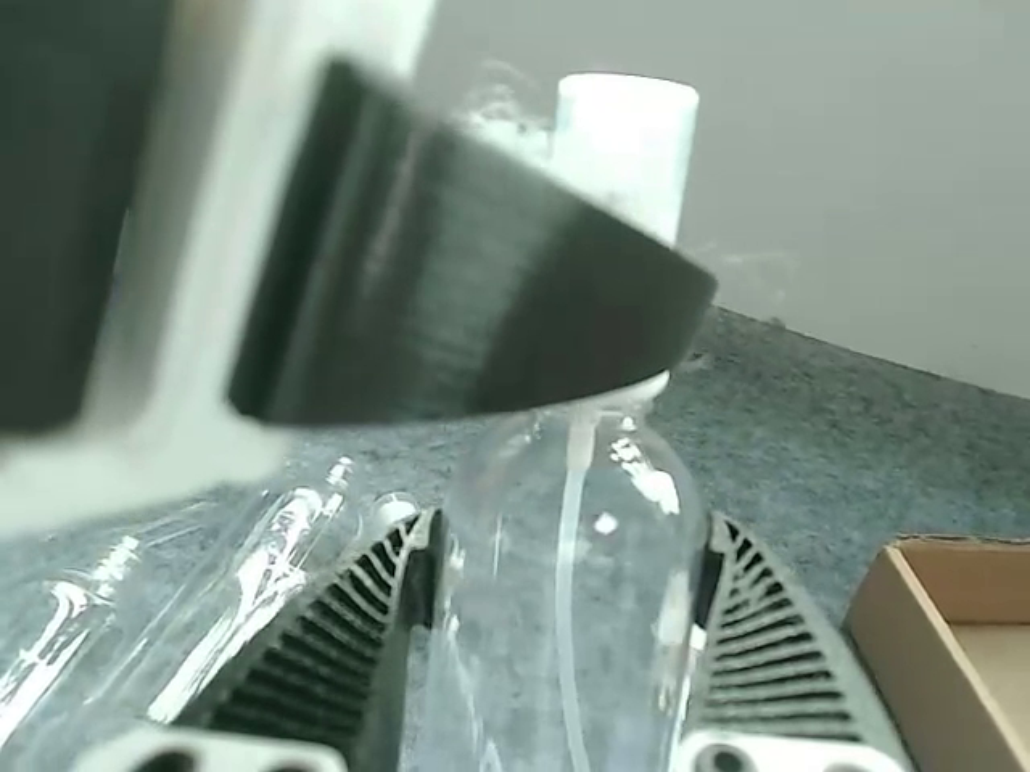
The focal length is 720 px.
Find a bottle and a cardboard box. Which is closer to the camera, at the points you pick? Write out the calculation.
Bottle: at (559, 652), depth ≈ 10.9 cm
Cardboard box: at (974, 631), depth ≈ 27.2 cm
Compare the depths: 10.9 < 27.2
Answer: bottle
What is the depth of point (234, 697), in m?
0.076
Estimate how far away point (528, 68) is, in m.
0.433
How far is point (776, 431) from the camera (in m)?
0.361
